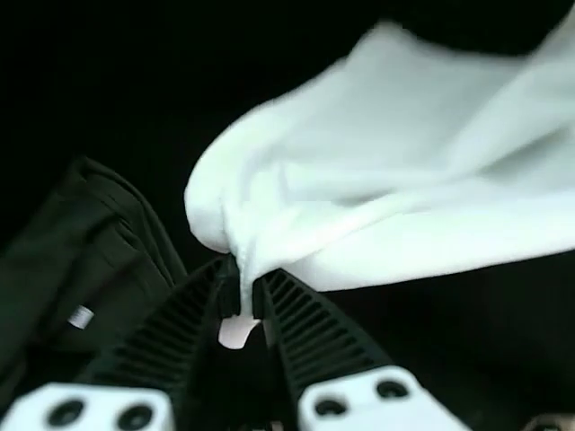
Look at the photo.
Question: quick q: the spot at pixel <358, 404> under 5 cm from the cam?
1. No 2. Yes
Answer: 1

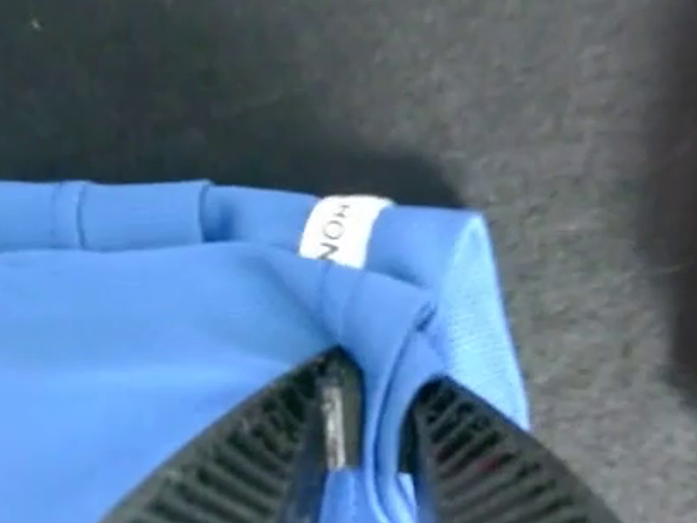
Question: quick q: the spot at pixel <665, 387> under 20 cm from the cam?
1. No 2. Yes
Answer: 2

